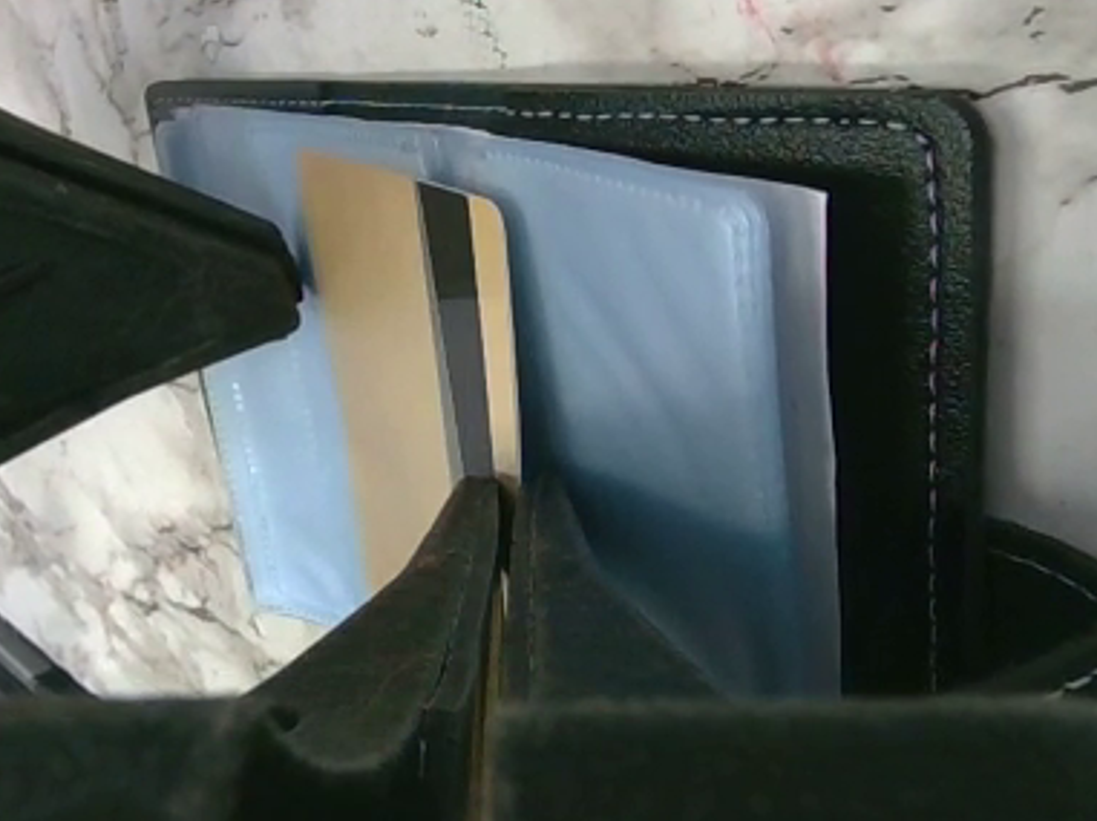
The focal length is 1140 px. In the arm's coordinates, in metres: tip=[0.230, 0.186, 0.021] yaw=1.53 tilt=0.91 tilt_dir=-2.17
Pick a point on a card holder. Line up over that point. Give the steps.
Card holder: at (954, 600)
Where the gripper would land: (573, 477)
Gap right in the image ≈ 0.059 m
Gap up in the image ≈ 0.015 m, after correcting for the viewing angle (in raw pixels, the point is below the landing spot)
Image right, in the arm's axes = (cos(yaw), sin(yaw)) = (cos(1.53), sin(1.53)) = (0.041, 0.999)
Image up, in the arm's axes = (-sin(yaw), cos(yaw)) = (-0.999, 0.041)
Move = gap right * image right + gap up * image up = 0.059 * (0.041, 0.999) + 0.015 * (-0.999, 0.041) = (-0.013, 0.060) m
Target = tip + move = (0.230, 0.186) + (-0.013, 0.060) = (0.217, 0.246) m
Distance to move = sqrt((-0.013)^2 + 0.060^2) = 0.061 m
Lined up already (within 0.02 m)? 0.061 >= 0.02, so no
